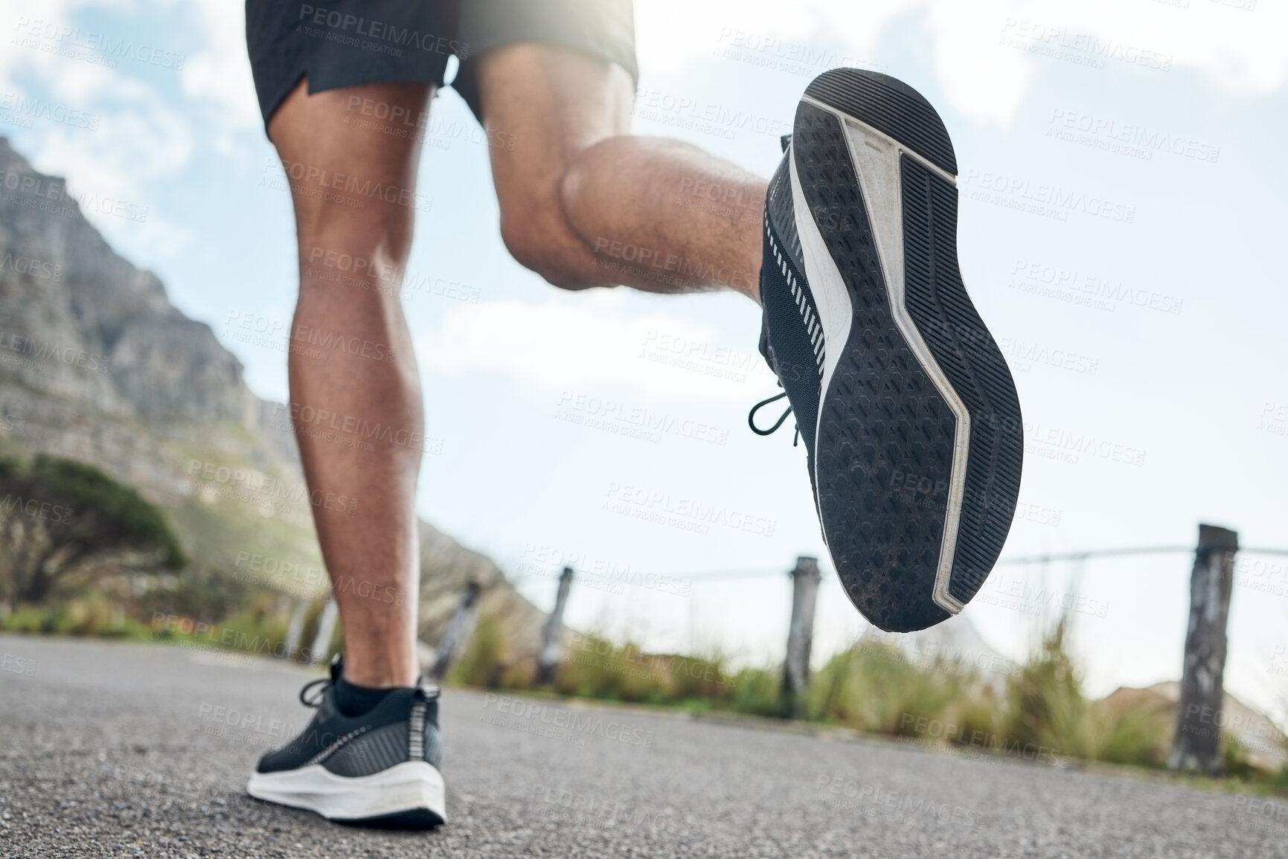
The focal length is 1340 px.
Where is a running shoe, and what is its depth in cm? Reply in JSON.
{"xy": [888, 350], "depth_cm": 68.2}
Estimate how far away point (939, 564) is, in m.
0.666
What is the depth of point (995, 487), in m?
0.679
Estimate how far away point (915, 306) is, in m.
0.690
